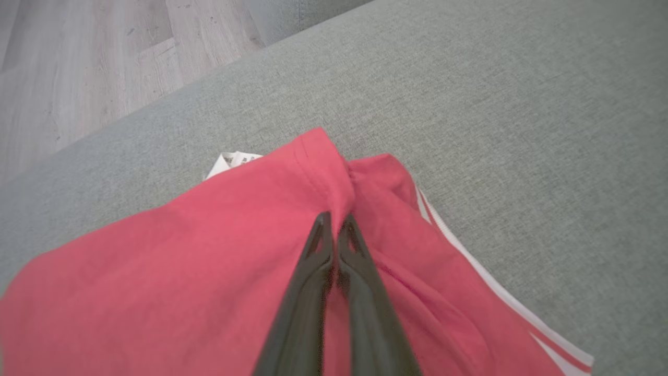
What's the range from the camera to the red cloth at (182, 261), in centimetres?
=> 12.4 centimetres
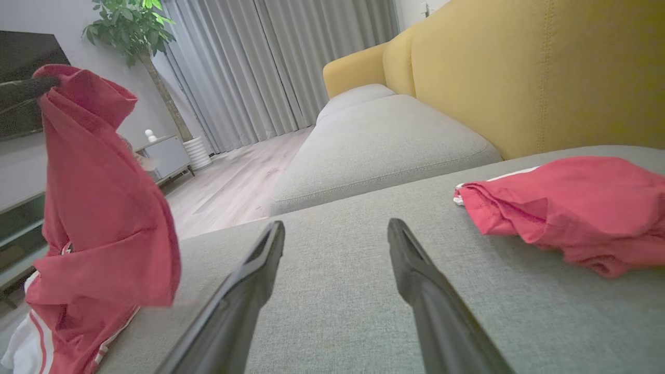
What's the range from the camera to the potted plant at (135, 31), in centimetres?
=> 249.4 centimetres
